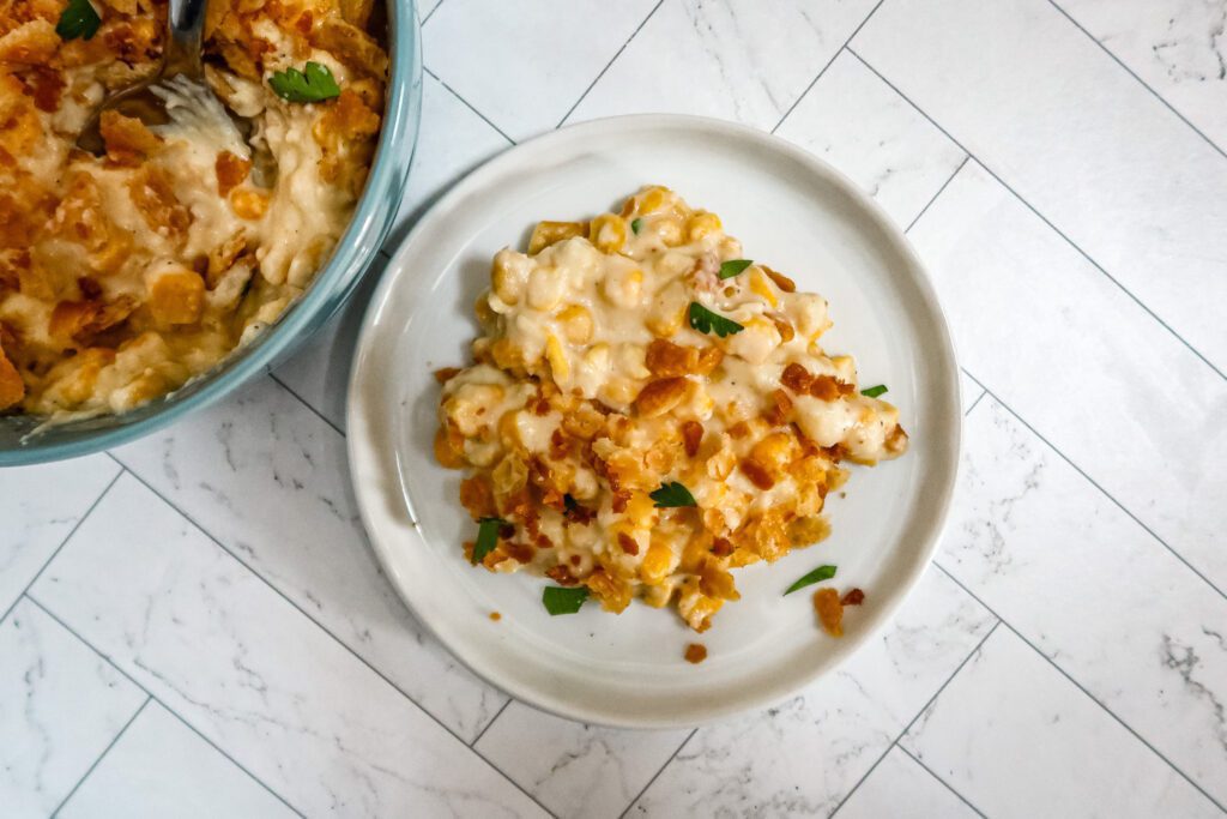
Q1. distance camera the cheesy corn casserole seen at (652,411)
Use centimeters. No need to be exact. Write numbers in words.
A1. thirty-nine centimetres

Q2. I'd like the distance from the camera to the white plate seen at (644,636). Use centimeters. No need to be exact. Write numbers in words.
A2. forty-four centimetres

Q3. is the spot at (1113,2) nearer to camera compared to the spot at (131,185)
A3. no

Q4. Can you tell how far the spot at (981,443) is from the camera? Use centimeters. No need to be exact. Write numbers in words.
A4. forty-six centimetres

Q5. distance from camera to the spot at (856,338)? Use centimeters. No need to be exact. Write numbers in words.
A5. forty-four centimetres

